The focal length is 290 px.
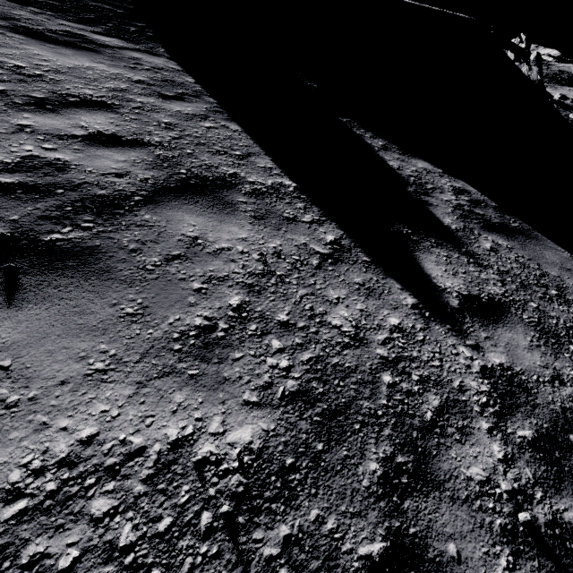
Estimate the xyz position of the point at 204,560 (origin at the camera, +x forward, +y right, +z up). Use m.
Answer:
(1.06, -0.30, -1.01)

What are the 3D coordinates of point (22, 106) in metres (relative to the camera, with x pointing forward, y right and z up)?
(3.13, -2.88, 1.97)

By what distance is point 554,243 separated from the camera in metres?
4.51

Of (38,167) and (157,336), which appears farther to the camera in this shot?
(38,167)

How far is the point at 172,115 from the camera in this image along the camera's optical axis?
4.01 meters

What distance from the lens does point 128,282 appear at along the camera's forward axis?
73.4 inches

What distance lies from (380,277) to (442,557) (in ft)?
6.10

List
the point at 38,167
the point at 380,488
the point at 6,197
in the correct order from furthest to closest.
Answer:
the point at 38,167 > the point at 6,197 > the point at 380,488

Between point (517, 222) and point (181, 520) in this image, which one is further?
point (517, 222)

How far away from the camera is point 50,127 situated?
296 centimetres

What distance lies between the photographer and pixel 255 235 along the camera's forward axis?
2572 mm

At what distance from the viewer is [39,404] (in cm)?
127

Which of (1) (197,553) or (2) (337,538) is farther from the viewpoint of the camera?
(2) (337,538)

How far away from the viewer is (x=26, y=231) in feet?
6.38

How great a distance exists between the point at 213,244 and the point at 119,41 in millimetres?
7241

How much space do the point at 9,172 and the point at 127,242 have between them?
4.06ft

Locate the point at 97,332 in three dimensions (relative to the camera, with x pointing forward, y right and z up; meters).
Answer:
(1.58, -1.04, -0.25)

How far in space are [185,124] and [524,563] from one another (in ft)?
16.5

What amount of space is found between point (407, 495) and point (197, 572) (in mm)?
984

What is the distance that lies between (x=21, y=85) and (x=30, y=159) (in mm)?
1913

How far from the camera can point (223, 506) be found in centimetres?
118

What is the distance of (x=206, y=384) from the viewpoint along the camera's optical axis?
153 cm

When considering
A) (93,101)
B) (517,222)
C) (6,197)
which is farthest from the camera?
(517,222)
